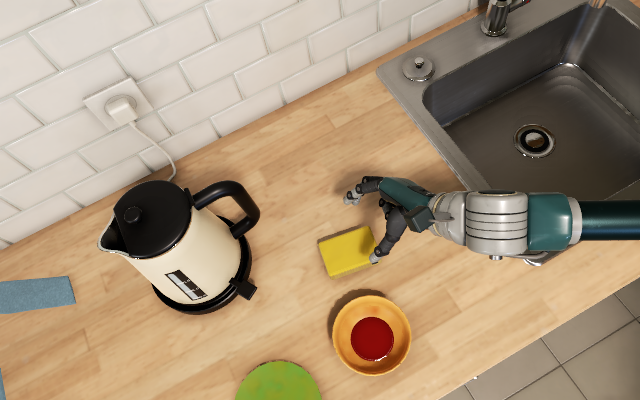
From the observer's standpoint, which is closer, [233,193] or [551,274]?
[233,193]

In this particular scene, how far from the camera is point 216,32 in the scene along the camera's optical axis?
0.754 m

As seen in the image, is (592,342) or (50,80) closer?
(50,80)

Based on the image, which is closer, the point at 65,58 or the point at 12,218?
the point at 65,58

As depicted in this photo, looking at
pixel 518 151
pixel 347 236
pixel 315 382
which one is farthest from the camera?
pixel 518 151

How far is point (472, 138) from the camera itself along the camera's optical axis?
107.8 centimetres

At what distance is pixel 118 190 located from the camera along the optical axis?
0.935m

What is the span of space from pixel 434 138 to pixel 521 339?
385 mm

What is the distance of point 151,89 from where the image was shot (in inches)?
30.71

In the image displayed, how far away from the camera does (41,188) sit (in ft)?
2.744

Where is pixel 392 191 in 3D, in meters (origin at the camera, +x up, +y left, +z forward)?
(0.012, -0.102, 0.657)

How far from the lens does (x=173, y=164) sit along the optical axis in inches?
36.00

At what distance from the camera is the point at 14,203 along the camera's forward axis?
834mm

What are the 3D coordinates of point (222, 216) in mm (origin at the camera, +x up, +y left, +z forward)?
(-31, 184, 880)

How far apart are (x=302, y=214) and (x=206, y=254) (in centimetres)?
22.1

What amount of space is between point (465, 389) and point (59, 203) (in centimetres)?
131.2

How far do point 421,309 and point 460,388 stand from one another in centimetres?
93.0

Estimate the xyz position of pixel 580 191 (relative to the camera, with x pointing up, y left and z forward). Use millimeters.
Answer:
(18, -553, 991)

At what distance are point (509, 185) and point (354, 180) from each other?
1.230 feet

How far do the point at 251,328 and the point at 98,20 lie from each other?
1.704ft

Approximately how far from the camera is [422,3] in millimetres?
934

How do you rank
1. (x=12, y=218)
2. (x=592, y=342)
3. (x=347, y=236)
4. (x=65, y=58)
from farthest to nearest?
(x=592, y=342), (x=12, y=218), (x=347, y=236), (x=65, y=58)

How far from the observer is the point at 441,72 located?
0.958 meters
